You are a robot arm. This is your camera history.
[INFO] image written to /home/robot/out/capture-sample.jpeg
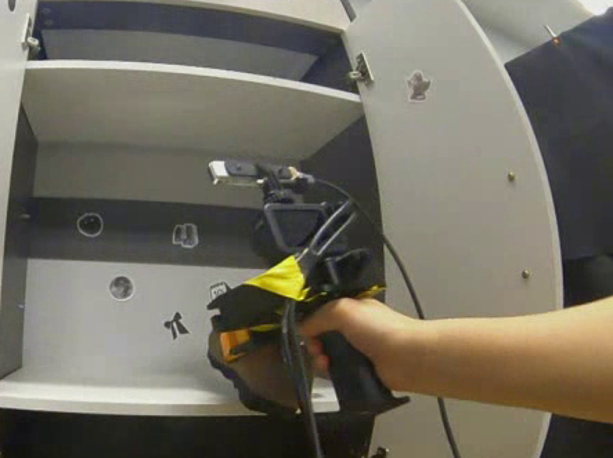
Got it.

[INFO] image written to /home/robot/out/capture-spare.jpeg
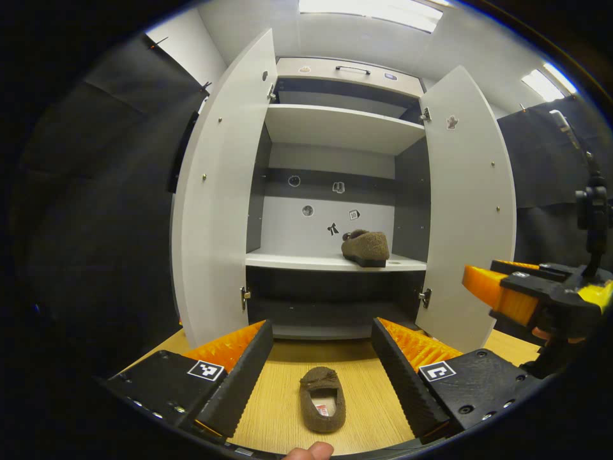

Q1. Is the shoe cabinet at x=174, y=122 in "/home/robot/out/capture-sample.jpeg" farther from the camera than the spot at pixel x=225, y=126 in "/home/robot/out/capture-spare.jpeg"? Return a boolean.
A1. true

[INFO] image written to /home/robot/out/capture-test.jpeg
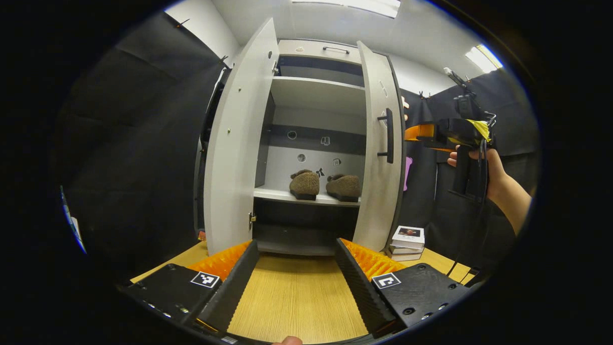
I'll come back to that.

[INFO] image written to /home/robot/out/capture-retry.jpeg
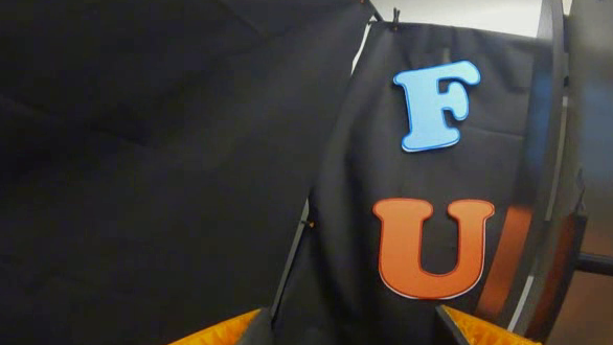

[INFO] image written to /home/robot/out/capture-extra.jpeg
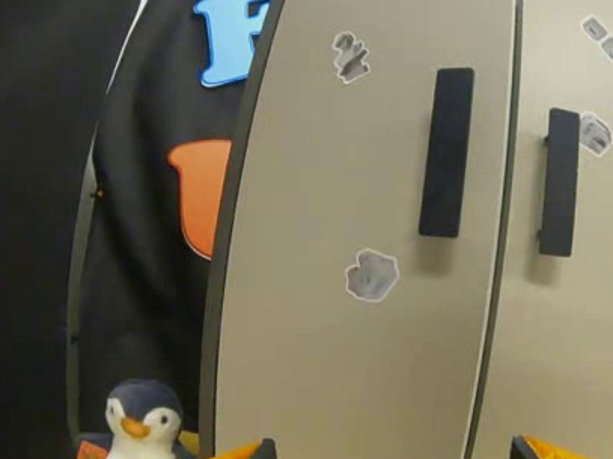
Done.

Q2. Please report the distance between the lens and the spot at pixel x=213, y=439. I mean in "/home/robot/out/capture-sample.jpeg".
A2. 662 mm

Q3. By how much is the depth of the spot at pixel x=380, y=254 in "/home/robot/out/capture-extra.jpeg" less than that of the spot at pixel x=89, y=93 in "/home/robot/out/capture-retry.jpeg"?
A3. 99 mm

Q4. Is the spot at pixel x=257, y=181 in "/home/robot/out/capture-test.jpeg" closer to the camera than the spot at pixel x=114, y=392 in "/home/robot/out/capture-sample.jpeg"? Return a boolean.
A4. false

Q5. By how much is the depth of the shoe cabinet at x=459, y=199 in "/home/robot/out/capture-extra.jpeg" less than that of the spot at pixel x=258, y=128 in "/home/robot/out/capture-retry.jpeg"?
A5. 438 mm

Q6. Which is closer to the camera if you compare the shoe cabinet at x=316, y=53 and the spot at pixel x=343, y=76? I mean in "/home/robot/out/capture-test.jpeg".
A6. the shoe cabinet at x=316, y=53

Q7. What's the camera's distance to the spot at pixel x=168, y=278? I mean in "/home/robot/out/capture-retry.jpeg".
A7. 618 mm

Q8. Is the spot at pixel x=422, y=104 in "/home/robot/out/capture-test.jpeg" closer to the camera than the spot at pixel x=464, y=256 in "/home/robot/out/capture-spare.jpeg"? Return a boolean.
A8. false

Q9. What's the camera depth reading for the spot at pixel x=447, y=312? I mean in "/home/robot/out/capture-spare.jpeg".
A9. 354 mm

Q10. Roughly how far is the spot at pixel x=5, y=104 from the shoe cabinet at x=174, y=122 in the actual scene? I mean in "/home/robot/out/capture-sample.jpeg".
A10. 307 mm

